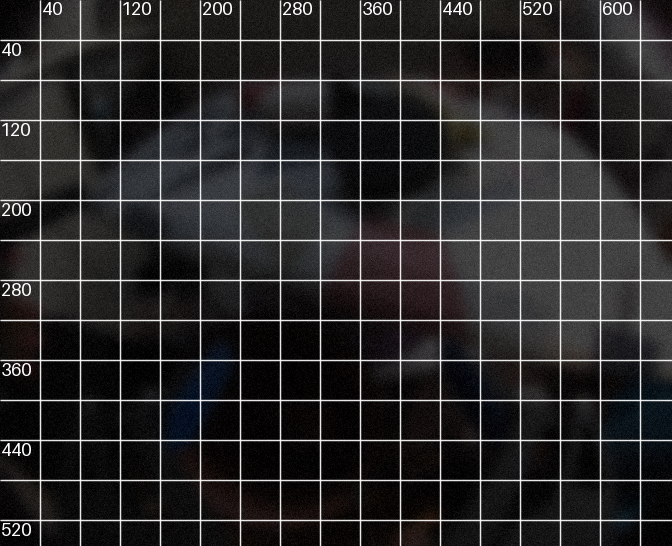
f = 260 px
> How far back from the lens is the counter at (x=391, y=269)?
Approx. 145 mm
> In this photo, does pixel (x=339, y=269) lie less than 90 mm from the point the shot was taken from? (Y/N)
N
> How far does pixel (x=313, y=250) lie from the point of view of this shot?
Approx. 158 mm
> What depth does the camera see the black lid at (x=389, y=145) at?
Approx. 166 mm
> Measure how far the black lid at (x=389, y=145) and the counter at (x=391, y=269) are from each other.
Approx. 90 mm
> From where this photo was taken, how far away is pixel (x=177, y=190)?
Approx. 227 mm
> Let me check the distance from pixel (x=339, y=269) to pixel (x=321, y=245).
Approx. 20 mm
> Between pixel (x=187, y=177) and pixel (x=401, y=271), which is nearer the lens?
Pixel (x=401, y=271)
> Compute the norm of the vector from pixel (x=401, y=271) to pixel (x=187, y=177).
Approx. 250 mm
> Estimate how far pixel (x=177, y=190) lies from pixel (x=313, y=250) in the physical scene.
Approx. 184 mm
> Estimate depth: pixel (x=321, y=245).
Approx. 159 mm
